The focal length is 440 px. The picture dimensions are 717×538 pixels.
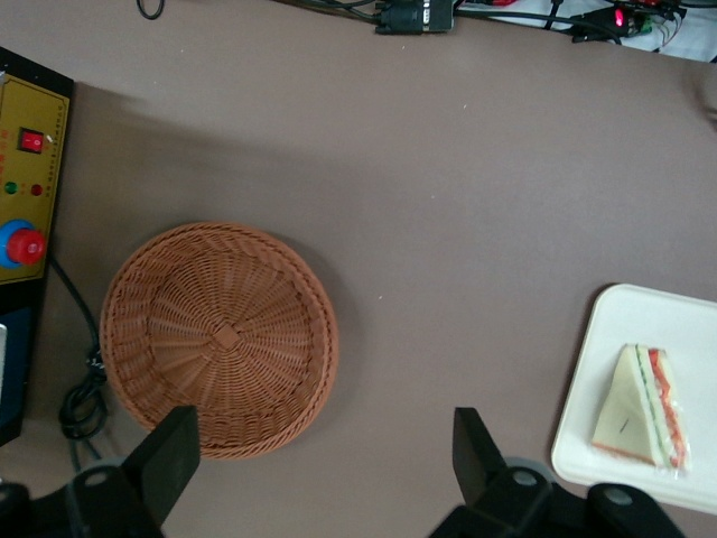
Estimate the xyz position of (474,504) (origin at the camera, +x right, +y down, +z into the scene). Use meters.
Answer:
(0.024, 0.049, 0.092)

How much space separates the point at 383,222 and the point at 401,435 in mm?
283

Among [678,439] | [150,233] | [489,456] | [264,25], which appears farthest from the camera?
[150,233]

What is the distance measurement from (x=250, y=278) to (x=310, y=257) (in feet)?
0.264

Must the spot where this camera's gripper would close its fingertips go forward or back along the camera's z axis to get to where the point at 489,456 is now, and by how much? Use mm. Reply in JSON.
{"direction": "back", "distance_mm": 48}

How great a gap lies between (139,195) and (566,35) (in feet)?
1.839

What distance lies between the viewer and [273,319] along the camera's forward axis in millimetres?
550

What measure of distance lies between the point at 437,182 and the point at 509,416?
0.317 meters

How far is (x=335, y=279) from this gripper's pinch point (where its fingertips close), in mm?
397

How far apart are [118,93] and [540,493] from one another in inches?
24.85

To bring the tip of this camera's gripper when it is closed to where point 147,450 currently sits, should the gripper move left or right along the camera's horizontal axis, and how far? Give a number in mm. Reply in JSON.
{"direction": "left", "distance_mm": 47}

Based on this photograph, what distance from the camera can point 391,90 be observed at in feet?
1.731

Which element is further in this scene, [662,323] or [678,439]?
[662,323]

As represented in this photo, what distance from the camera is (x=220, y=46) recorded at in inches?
20.96

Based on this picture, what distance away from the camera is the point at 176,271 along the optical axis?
552 mm

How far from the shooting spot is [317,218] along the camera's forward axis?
550 mm

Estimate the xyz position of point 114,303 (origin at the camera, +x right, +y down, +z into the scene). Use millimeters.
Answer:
(-298, 34, 522)

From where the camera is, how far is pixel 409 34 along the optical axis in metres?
0.519

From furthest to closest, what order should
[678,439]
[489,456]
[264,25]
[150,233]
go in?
[150,233]
[264,25]
[678,439]
[489,456]

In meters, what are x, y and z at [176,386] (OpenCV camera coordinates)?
(-0.244, 0.147, 0.571)

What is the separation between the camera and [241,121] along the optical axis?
0.541 m

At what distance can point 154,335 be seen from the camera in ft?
1.853

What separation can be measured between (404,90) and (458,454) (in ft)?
1.578

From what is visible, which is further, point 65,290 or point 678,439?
point 65,290

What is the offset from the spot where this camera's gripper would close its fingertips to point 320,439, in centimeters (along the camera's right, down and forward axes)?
(-4.3, 17.0, 42.1)

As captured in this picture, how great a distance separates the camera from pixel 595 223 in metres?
0.533
